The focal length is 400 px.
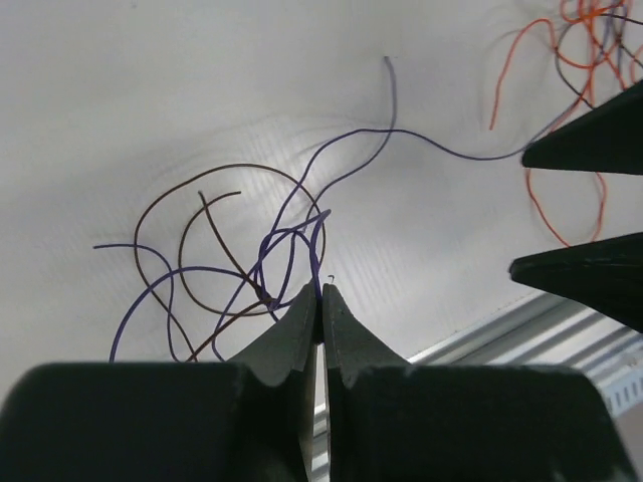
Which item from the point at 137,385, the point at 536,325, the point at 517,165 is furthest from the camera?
the point at 536,325

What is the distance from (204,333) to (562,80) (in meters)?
0.35

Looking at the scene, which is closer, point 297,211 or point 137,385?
point 137,385

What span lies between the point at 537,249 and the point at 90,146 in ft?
1.17

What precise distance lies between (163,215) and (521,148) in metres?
0.28

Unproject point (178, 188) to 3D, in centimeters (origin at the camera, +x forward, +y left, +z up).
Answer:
(26.4, 8.9, 4.1)

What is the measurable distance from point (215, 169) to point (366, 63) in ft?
0.43

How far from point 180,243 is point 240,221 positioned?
0.04 metres

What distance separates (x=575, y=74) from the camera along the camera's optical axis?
1.032 feet

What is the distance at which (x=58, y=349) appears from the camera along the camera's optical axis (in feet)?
0.86

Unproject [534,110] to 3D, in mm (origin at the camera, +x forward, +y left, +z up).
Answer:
(313, -184, 113)

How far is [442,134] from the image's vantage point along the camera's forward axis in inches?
11.79

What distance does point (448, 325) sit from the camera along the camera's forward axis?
330mm

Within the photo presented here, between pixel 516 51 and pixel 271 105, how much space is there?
0.20 meters

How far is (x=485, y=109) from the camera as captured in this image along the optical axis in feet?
1.00

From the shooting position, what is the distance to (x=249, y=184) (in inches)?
10.80

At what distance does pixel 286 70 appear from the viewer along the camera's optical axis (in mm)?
268

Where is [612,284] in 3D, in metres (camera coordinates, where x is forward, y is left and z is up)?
(0.134, -0.106, -0.012)

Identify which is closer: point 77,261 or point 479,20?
point 77,261

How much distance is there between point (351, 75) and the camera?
0.28 m

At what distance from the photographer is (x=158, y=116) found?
0.26 meters

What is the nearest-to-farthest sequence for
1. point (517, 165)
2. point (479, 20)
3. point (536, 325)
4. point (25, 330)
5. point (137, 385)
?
1. point (137, 385)
2. point (25, 330)
3. point (479, 20)
4. point (517, 165)
5. point (536, 325)

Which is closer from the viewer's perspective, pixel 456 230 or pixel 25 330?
pixel 25 330
